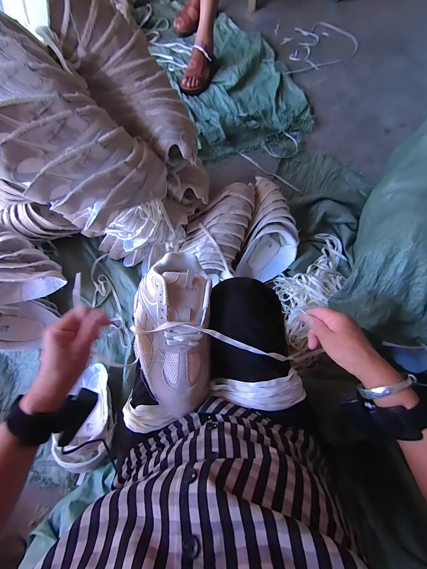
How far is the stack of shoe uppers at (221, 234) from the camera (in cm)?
72.1
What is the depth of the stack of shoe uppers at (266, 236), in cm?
75.4
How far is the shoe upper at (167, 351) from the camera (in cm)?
35.3
